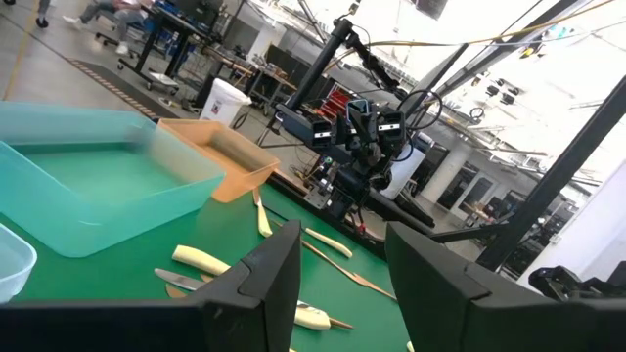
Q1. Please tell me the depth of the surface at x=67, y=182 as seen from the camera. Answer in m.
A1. Depth: 0.373 m.

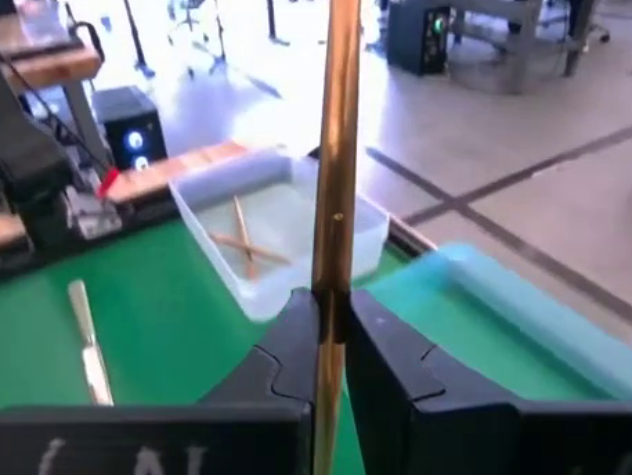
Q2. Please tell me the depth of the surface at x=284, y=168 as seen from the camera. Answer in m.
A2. Depth: 0.693 m.

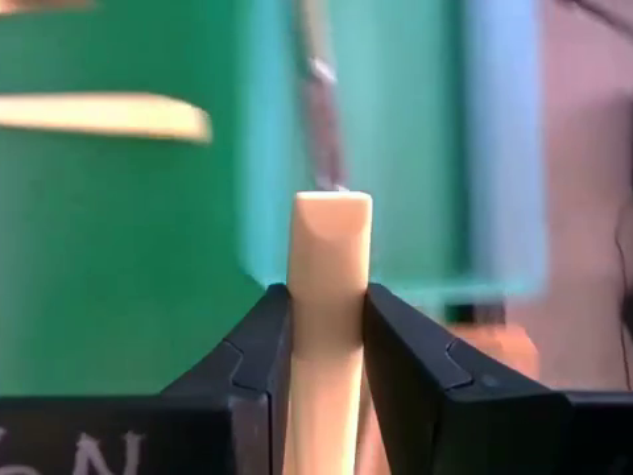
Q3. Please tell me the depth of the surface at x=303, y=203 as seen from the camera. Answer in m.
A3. Depth: 0.096 m.

